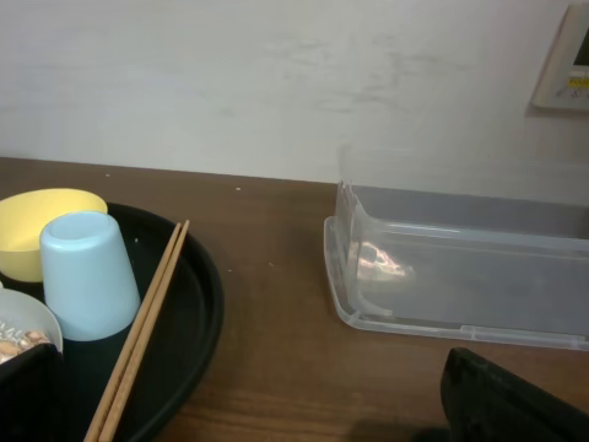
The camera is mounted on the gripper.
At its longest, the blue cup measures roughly 10 cm.
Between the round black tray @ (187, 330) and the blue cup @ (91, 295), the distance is 8 cm.
